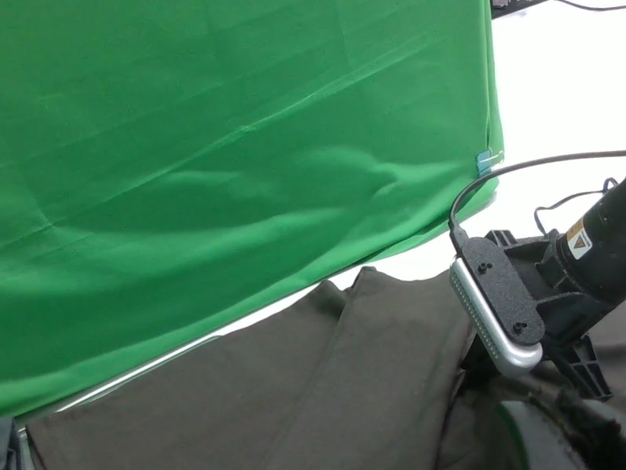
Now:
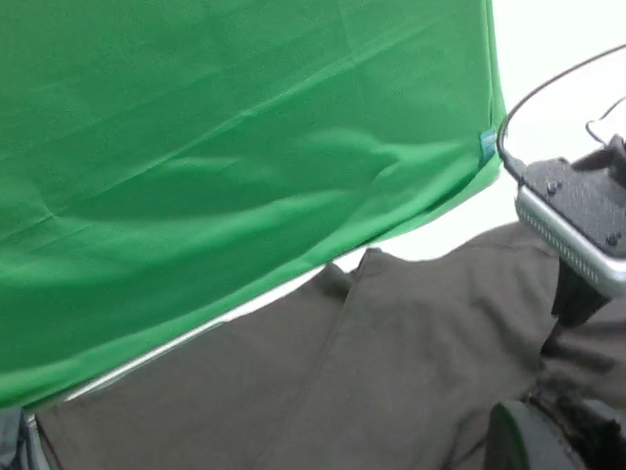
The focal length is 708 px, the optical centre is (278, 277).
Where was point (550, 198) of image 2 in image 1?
moved
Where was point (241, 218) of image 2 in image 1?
[239, 233]
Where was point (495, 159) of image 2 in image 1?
[491, 180]
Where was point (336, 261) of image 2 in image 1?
[332, 278]
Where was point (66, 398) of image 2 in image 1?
[58, 409]
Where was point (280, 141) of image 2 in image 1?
[280, 157]
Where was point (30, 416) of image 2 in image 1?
[20, 427]
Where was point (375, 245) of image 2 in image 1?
[371, 264]
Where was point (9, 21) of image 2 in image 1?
[14, 31]
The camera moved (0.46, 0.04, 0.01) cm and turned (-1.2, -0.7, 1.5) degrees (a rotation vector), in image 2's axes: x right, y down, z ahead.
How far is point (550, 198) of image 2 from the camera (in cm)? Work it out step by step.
In image 1: it moved, so can't triangulate
Estimated depth ≈ 40.4 cm
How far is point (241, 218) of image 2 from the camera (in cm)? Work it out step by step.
In image 1: (239, 233)
Lens distortion: small
Without the rotation = (239, 233) rotated by (1.2, 0.7, -1.5) degrees = (246, 219)
Shift in x = 246 − 241 = 5 px, too small to triangulate
Estimated depth ≈ 69.6 cm
